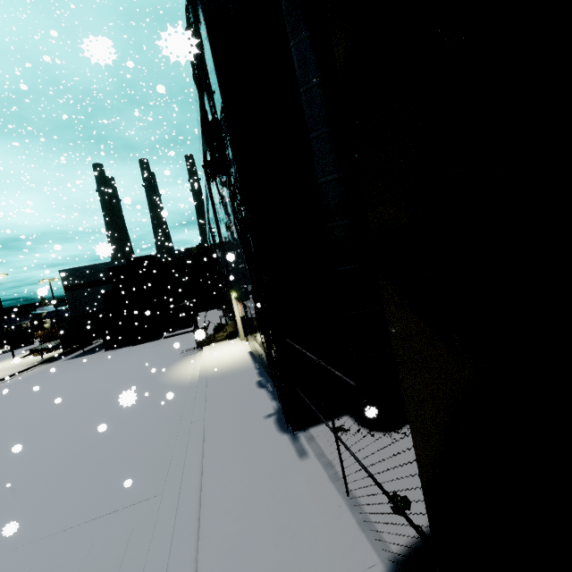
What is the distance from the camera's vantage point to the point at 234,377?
10297 millimetres

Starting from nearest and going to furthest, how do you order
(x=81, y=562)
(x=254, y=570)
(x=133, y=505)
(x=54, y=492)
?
1. (x=254, y=570)
2. (x=81, y=562)
3. (x=133, y=505)
4. (x=54, y=492)

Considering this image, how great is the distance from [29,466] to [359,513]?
28.8 feet

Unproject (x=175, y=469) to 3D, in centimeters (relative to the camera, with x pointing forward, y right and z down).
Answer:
(584, -225, 375)

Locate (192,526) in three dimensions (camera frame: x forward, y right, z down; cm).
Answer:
(402, -131, 338)

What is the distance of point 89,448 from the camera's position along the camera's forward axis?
778 cm

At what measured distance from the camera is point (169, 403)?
9.84 meters

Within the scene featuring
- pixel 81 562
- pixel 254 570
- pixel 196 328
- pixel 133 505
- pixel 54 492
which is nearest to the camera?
pixel 254 570

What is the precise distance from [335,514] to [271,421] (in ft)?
9.81

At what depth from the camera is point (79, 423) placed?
386 inches

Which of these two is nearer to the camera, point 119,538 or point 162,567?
point 162,567

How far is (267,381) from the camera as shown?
30.2ft

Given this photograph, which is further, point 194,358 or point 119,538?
point 194,358

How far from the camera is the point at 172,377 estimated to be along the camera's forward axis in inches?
512

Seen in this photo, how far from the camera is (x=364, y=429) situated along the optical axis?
17.4 feet

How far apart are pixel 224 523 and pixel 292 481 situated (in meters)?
1.12

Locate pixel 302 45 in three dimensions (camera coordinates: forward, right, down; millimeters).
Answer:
(5043, 292, -4247)

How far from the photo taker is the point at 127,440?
7.78 metres

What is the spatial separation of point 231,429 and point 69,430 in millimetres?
6627

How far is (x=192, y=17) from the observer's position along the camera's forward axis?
21.8 feet

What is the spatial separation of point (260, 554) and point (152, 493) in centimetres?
300

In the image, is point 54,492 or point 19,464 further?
point 19,464

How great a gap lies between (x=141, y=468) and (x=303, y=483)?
4.01 meters
